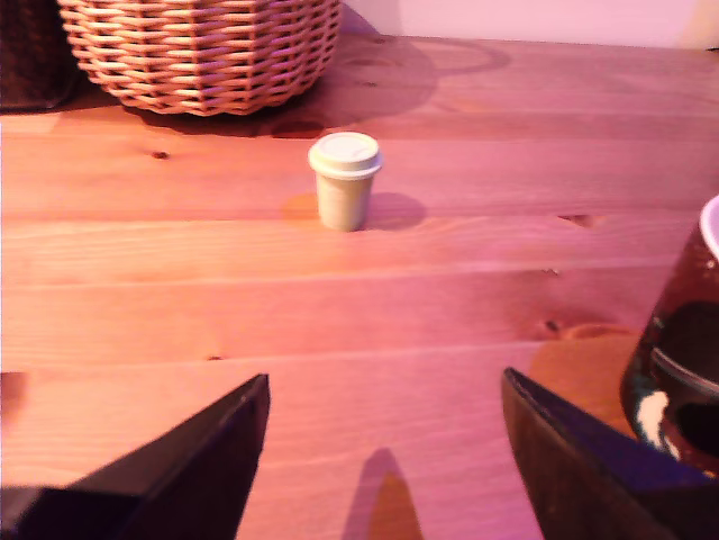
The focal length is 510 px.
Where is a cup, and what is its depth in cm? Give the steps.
Position in the image: (345, 160)
Opposite edges: (340, 133), (358, 228)
Apparent size = sqrt((358 - 340)**2 + (228 - 133)**2) = 97 px
Actual size ~ 4.9 cm
Distance = focal length * actual size / apparent size = 510 * 4.9 / 97 = 25.8 cm
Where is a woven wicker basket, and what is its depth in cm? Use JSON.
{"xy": [198, 56], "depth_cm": 29.5}
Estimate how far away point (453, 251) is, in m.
0.264
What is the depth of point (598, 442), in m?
0.090
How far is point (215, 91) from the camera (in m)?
0.313
